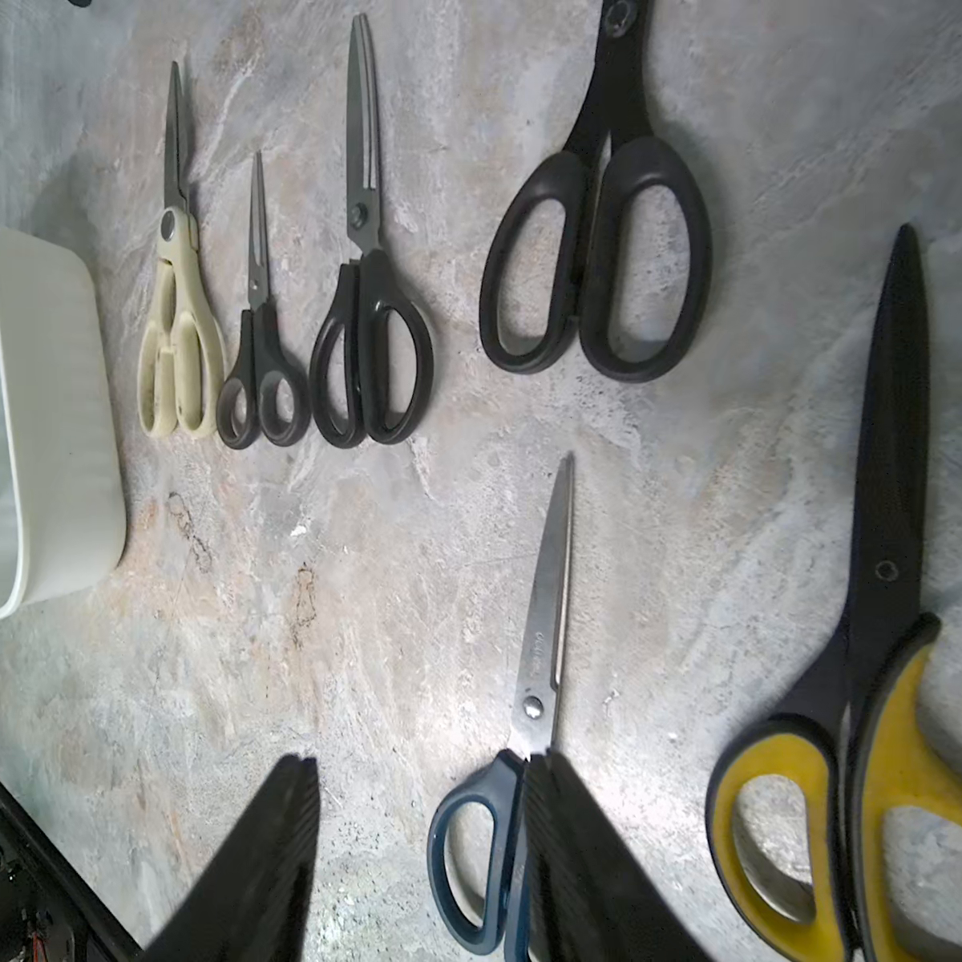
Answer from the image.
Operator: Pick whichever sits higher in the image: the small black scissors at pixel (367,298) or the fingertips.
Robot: The small black scissors at pixel (367,298).
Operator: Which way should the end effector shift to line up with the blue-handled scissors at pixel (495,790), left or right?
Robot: Right.
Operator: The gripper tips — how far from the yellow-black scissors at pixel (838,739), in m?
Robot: 0.114 m.
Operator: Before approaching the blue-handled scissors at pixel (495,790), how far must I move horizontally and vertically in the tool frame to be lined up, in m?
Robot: Right by 0.029 m, down by 0.091 m.
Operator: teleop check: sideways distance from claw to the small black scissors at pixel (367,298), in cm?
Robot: Left by 1.9 cm.
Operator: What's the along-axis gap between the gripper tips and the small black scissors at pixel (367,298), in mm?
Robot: 160 mm.
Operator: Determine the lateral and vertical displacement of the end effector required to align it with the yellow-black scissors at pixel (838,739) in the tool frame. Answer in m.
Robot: Right by 0.106 m, down by 0.028 m.
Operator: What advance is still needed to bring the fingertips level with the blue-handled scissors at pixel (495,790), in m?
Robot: 0.063 m.
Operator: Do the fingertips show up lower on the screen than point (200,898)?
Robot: No.
